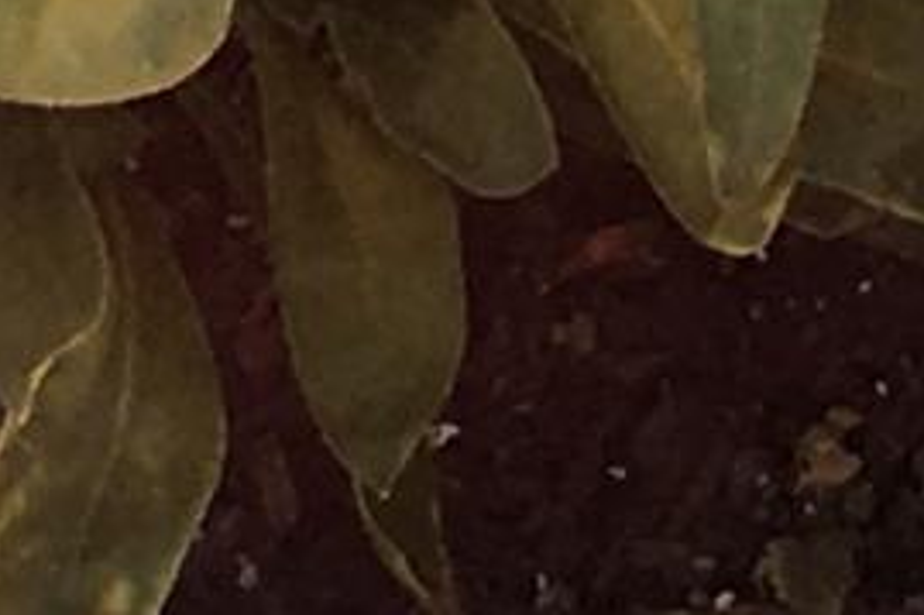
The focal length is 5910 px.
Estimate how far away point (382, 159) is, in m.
0.876
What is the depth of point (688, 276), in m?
1.018
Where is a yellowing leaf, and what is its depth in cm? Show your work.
Location: (358, 266)
Endpoints: (279, 29), (407, 462)
Size in pixels = √((407 − 279)² + (462 − 29)²) = 452 px
Actual size ≈ 6.6 cm
Depth = focal length × actual size ÷ size in pixels = 5910 × 6.6 ÷ 452 = 86.3 cm
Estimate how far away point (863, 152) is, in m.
0.841
